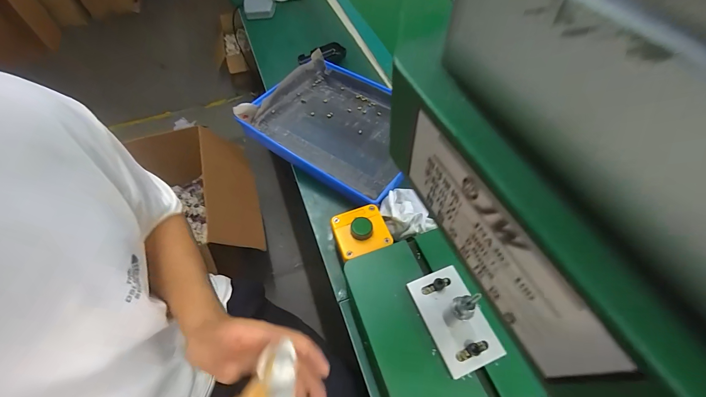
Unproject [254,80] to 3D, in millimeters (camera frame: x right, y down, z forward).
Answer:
(-556, -664, 1676)

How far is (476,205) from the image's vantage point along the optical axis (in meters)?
0.083

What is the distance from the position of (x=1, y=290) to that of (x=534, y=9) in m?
0.289

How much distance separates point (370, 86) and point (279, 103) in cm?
18.9

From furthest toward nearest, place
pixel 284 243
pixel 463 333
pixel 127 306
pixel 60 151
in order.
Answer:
pixel 284 243
pixel 463 333
pixel 127 306
pixel 60 151

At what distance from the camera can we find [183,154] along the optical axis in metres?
1.206

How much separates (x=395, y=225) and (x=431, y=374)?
0.633 ft

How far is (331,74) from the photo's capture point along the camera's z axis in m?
0.643

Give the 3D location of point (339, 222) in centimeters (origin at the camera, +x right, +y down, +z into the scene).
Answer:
(-1.8, 3.2, 39.8)

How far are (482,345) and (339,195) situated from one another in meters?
0.295

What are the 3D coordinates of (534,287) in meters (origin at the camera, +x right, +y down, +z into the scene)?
(0.044, 0.021, 0.071)

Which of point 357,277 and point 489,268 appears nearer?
point 489,268

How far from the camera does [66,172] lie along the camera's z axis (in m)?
0.218

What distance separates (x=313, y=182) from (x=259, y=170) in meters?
0.896

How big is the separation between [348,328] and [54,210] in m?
0.314

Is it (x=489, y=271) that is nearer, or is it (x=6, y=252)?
(x=489, y=271)

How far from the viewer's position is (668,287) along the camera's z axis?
2.21 inches

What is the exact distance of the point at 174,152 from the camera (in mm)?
1200

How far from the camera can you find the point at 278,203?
133.4cm

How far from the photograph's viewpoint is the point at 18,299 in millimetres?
187

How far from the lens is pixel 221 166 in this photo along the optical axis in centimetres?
111.3

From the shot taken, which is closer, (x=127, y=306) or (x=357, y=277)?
(x=127, y=306)

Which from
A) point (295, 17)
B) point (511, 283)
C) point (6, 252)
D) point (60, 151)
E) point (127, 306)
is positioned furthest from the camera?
point (295, 17)
